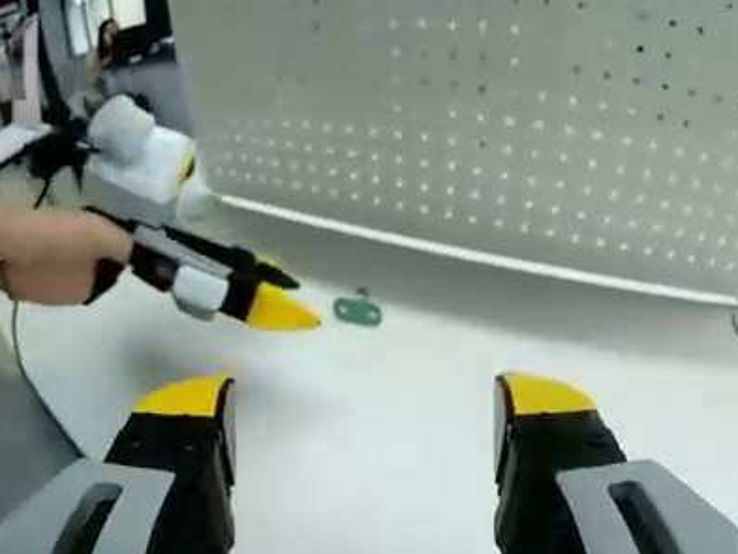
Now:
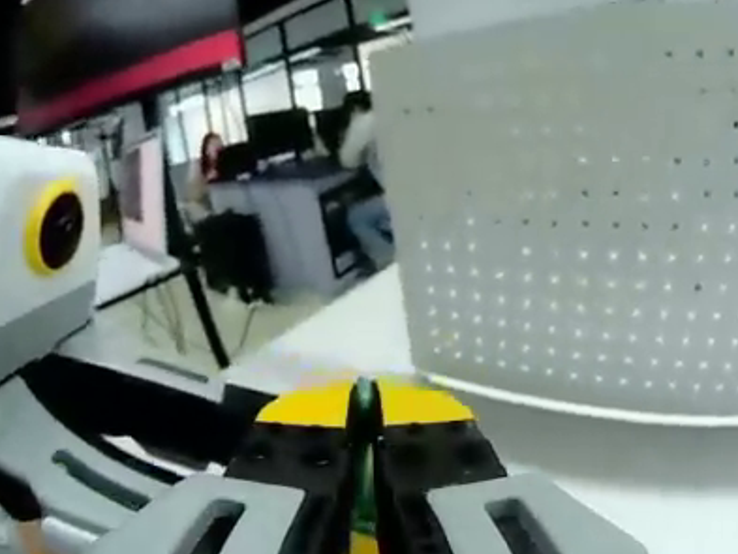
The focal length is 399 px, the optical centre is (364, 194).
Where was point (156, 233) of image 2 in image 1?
[34, 106]
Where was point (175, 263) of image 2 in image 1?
[49, 129]
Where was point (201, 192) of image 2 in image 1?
[97, 77]
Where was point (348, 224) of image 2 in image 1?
hidden
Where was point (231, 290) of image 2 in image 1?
hidden
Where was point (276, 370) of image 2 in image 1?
hidden
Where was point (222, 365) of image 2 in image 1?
hidden
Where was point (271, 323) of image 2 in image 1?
hidden
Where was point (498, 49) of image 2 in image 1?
out of view
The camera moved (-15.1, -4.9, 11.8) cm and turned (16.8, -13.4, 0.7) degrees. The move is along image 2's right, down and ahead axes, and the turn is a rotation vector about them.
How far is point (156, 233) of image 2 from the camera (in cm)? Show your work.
In image 1: (34, 106)
Lens distortion: too large to triangulate
Depth ≈ 67.8 cm
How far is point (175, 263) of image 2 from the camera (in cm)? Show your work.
In image 1: (49, 129)
Lens distortion: too large to triangulate
Depth ≈ 67.8 cm
